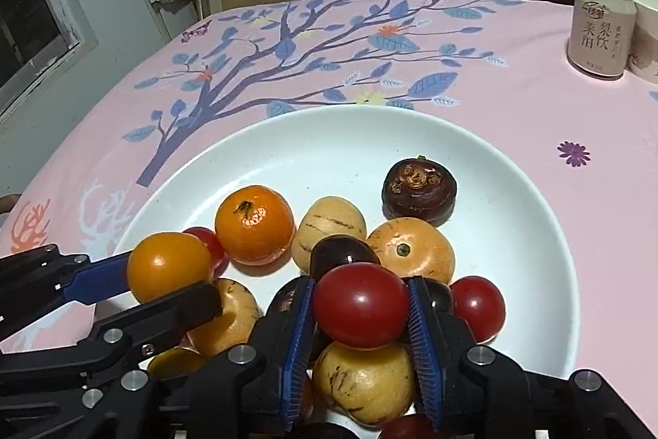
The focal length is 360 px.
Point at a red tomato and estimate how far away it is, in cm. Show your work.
Position in the image: (360, 302)
Edge pixels: (313, 305), (408, 305)
Apparent size = 408 - 313 = 95 px
True size ≈ 3.0 cm
Depth = focal length × true size / apparent size = 360 × 3.0 / 95 = 11.4 cm
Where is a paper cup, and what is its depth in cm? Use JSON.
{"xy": [655, 44], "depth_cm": 24.5}
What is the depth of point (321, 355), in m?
0.136
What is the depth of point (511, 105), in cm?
27.7
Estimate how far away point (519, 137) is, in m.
0.252
